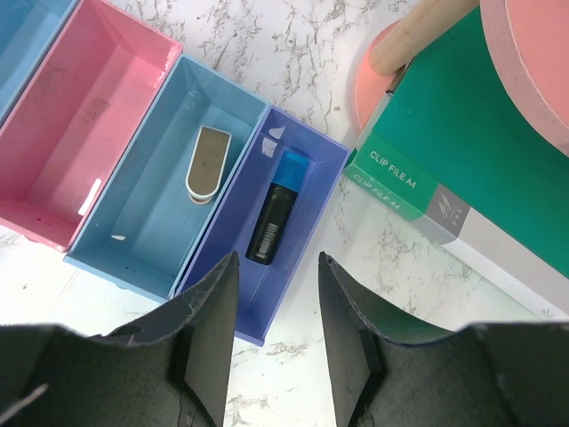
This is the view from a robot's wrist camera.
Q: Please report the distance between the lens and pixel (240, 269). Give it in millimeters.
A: 326
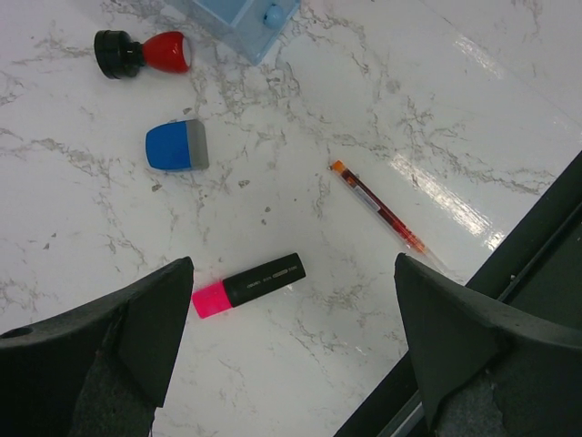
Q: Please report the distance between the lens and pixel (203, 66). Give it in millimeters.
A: 342
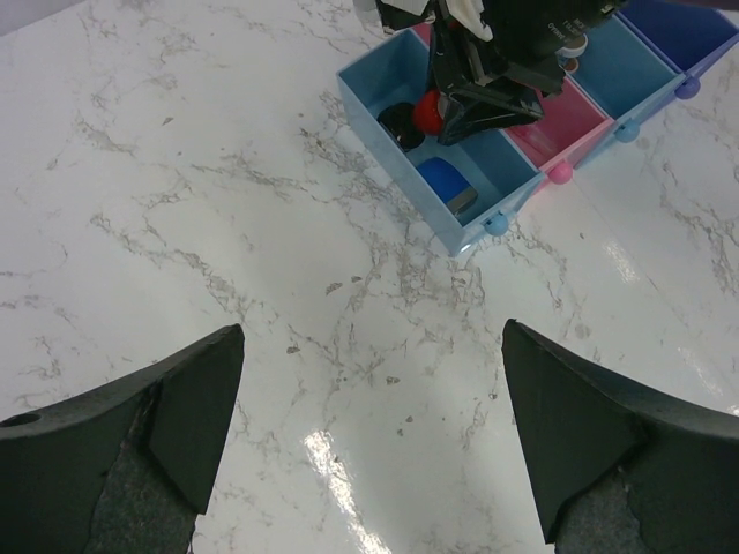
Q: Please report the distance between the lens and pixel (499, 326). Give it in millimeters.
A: 381
